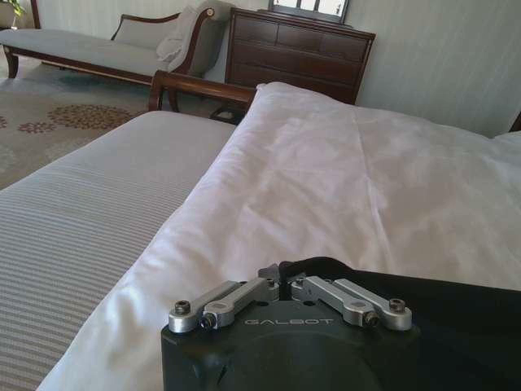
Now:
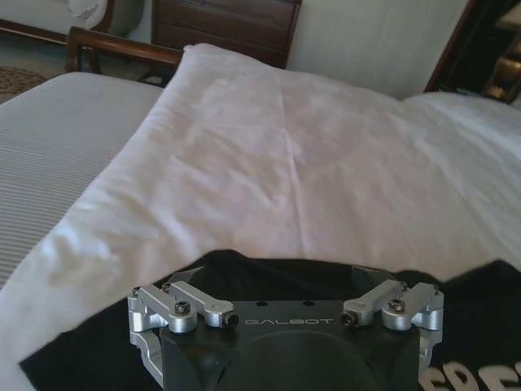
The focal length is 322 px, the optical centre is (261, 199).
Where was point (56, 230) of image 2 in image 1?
[122, 288]
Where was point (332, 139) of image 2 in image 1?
[420, 187]
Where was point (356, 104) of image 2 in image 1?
[443, 144]
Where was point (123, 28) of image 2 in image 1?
[201, 69]
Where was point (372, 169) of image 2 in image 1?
[473, 225]
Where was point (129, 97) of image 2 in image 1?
[203, 134]
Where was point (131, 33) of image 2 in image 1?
[208, 73]
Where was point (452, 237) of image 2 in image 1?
out of view
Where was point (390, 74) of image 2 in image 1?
[471, 107]
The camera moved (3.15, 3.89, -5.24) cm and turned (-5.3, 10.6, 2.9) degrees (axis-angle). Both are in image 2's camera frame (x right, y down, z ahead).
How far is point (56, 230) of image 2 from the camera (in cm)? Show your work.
In image 1: (122, 288)
Lens distortion: small
With the camera's turn undone = (122, 288) rotated by (5.3, -10.6, -2.9) degrees = (53, 273)
Disparity in y = 273 - 230 = 43 px
Pixels from centre = 273 - 199 = 74 px
Depth = (focal length × move down - pixels from centre × move ahead) / disparity = (322 × 3.89 - 74 × (-5.24)) / 43 = (1252.58 - (-387.76)) / 43 = 1640.34 / 43 = 38.1 cm
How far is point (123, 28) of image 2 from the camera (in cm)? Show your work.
In image 1: (201, 69)
Lens distortion: small
With the camera's turn undone = (201, 69) rotated by (5.3, -10.6, -2.9) degrees = (124, 29)
Disparity in x = 124 - 123 = 1 px, too small to triangulate
Estimated depth ≈ 258.3 cm
